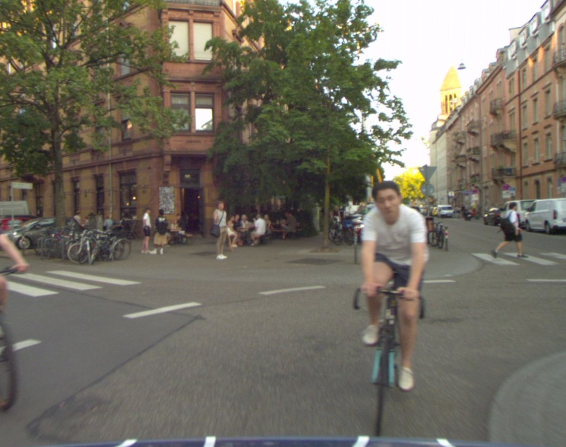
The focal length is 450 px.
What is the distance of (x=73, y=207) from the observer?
2712 centimetres

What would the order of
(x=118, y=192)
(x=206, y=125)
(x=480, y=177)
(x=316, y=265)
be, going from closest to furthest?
(x=316, y=265) < (x=206, y=125) < (x=118, y=192) < (x=480, y=177)

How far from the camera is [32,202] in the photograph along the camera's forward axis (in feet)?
100

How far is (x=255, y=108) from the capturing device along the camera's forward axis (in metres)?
25.1

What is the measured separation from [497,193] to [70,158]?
4690 centimetres

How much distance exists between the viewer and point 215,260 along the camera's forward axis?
14.1 metres

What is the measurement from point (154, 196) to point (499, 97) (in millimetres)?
43712

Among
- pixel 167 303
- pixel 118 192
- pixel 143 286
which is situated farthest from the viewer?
pixel 118 192

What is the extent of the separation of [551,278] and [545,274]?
2.37ft

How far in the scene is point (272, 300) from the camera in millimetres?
8582

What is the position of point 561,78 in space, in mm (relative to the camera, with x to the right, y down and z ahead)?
(19208, -10451, 35965)

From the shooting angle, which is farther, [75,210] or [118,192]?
[75,210]

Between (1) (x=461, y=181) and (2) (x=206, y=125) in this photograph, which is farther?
(1) (x=461, y=181)

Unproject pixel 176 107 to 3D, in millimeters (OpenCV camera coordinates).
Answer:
(-5574, -5790, 21749)

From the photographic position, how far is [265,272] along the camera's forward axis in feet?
39.8

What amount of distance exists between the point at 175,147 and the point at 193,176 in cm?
265

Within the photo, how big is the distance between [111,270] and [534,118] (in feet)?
132

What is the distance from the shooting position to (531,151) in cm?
4355

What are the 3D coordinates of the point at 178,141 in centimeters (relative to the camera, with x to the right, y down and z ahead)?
(-545, -403, 2159)

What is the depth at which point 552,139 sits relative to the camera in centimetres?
3898

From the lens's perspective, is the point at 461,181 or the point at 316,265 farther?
the point at 461,181

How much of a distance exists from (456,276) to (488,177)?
2016 inches

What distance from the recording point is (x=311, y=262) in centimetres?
1388
